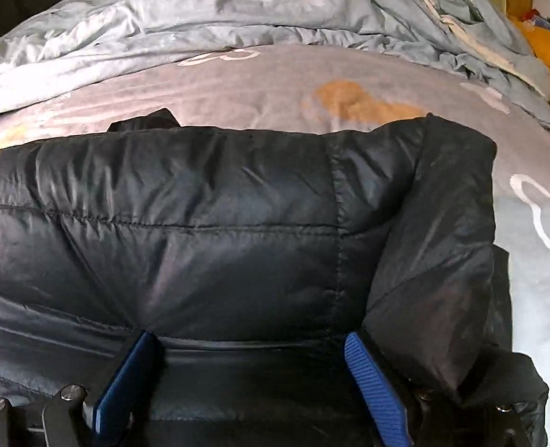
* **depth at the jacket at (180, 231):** 3.8 inches
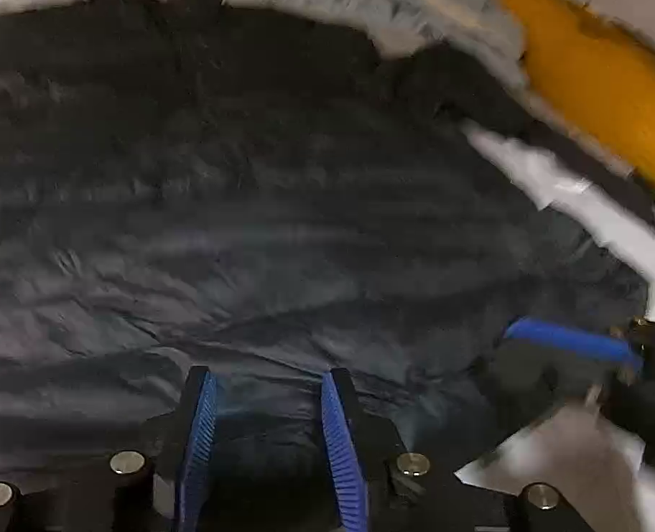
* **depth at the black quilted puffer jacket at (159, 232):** 7.7 inches
